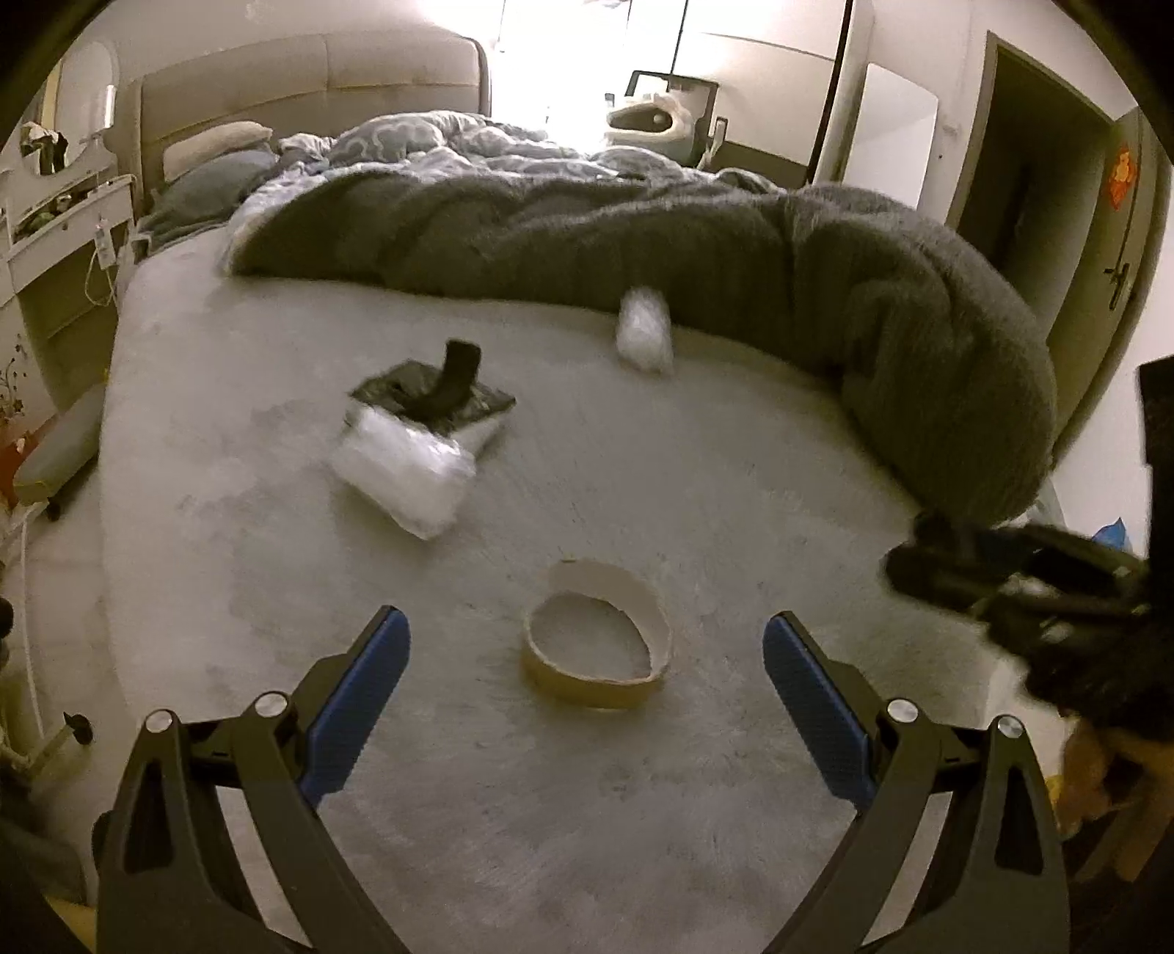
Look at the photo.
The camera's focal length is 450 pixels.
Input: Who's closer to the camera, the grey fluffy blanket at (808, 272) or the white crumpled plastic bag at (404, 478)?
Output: the white crumpled plastic bag
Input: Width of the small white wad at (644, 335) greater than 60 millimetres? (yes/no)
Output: no
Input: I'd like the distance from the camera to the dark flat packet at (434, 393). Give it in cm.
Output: 20.8 centimetres
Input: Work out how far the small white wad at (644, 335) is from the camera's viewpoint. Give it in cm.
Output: 27.3 centimetres
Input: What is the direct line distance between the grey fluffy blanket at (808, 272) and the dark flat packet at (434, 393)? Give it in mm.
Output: 250 millimetres
